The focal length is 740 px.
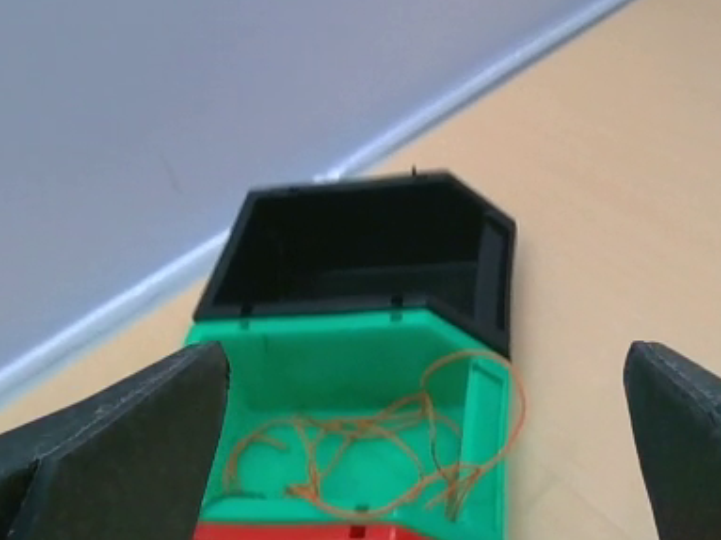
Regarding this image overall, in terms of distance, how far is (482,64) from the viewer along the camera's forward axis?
0.70 m

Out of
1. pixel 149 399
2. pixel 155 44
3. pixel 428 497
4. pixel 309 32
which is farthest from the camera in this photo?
pixel 309 32

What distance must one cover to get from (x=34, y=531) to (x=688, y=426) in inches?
3.47

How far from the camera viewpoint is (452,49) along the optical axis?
2.218ft

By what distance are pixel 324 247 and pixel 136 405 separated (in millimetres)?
404

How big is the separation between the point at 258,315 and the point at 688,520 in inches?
13.05

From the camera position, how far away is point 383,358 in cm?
40.9

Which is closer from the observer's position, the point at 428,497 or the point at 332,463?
the point at 428,497

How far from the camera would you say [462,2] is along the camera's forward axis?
0.66 meters

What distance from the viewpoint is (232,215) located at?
629 millimetres

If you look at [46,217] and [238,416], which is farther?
[46,217]

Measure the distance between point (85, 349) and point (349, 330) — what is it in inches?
10.31

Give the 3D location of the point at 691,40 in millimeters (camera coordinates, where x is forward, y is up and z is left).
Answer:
(655, 215, -309)

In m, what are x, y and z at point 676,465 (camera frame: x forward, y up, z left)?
(0.112, -0.031, -0.050)

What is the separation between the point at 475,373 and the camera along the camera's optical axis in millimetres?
399

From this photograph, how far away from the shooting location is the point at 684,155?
545 mm

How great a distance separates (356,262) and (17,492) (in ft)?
1.45

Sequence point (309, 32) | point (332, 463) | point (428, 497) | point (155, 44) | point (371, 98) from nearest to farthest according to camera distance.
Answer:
point (428, 497) < point (332, 463) < point (155, 44) < point (309, 32) < point (371, 98)

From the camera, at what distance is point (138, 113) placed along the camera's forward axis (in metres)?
0.54

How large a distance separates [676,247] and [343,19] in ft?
1.04

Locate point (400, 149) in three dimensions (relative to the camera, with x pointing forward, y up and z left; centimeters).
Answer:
(66.0, 10.7, -3.6)

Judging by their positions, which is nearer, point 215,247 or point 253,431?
point 253,431

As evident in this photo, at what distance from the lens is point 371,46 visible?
625mm
